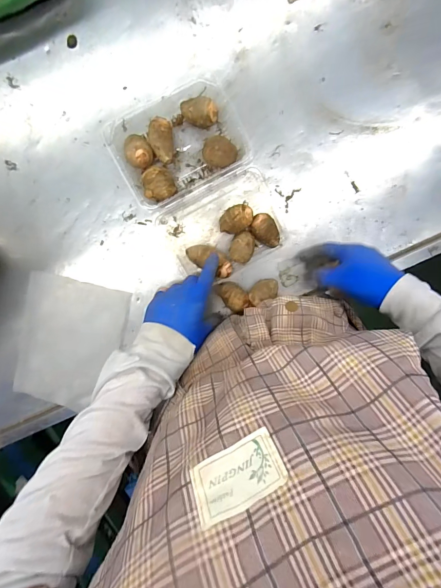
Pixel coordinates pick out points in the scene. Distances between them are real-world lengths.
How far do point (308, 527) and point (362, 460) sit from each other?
4.4 cm

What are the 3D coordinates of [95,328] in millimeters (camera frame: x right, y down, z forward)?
(-194, 51, 526)

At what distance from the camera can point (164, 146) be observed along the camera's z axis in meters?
0.454

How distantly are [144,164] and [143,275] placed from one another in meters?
0.168

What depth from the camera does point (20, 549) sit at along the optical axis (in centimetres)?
29.9

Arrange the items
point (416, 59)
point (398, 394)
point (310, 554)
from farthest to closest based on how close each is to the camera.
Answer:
point (416, 59), point (398, 394), point (310, 554)

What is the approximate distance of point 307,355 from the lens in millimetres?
248

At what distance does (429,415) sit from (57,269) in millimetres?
503

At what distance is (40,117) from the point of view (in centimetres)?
47.2

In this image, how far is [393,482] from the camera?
16.7 cm

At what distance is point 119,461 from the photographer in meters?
0.354

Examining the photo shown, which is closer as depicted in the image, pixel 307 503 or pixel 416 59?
pixel 307 503

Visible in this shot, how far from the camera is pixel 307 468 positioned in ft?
0.598

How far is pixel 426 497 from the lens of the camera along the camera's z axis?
0.161 meters

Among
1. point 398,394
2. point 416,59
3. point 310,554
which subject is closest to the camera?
point 310,554

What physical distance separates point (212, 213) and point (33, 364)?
365 millimetres

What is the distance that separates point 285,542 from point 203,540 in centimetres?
4.3

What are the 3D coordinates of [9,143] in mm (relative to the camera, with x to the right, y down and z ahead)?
(-308, -222, 479)

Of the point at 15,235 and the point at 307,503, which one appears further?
the point at 15,235

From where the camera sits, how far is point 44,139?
0.476m

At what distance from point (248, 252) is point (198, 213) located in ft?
0.334

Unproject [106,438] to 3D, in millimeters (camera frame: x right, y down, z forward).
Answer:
(-113, 142, 344)

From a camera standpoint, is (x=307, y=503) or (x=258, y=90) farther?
(x=258, y=90)
